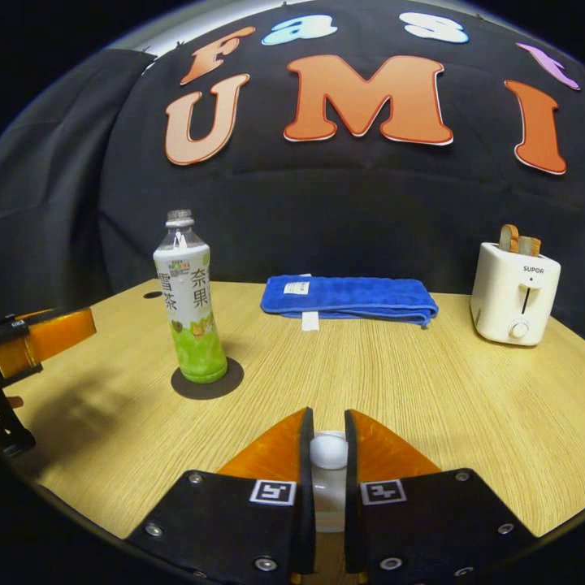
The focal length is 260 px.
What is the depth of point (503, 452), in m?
0.16
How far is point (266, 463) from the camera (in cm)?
8.5
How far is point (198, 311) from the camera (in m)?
0.24
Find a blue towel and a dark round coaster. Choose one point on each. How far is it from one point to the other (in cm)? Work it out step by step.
Blue towel: at (386, 299), depth ≈ 50.9 cm
Dark round coaster: at (195, 391), depth ≈ 25.3 cm
Gap in the image plane ≈ 29.5 cm
Depth gap = 50.9 - 25.3 = 25.6 cm
Straight-line distance = √(gap in the image plane² + depth gap²) = √(29.5² + 25.6²) = 39.1 cm
